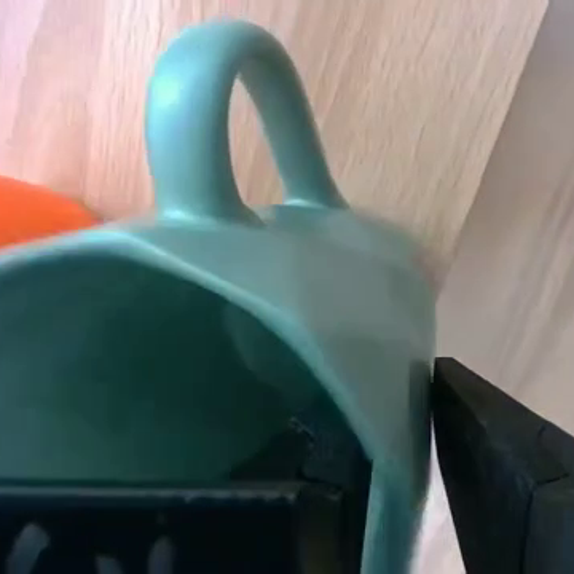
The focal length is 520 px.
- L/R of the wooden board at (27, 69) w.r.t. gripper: left
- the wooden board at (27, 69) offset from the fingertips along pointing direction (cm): 9
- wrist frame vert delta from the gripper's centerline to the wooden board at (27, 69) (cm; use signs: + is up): 7
